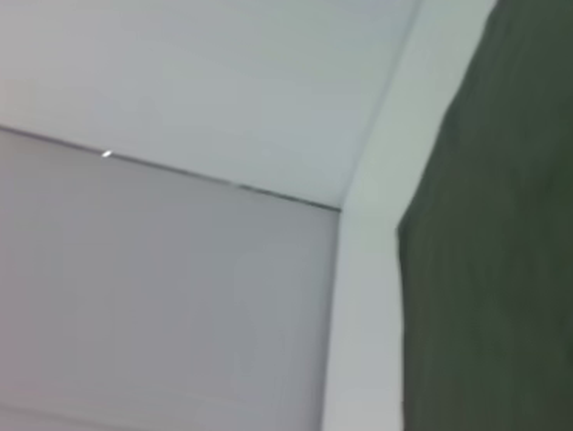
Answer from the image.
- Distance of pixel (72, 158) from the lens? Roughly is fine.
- 1.3 metres
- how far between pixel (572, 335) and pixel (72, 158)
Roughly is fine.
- 0.9 metres
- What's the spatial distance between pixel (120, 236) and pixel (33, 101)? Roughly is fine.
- 0.2 metres
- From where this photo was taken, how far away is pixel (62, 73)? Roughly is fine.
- 1.2 metres
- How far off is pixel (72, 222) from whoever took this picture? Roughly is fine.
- 1.2 metres
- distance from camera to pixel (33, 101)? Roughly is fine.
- 1.2 metres
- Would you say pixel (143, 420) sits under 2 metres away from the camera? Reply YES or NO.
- YES
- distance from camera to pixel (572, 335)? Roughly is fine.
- 0.4 metres
